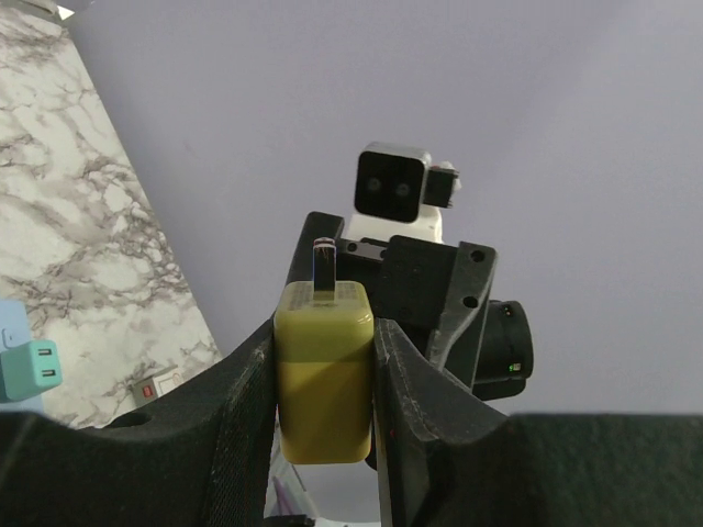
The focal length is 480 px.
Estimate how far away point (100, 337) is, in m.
0.55
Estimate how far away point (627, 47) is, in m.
0.62
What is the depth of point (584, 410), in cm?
73.4
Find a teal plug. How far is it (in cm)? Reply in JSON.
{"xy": [26, 365], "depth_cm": 38.0}
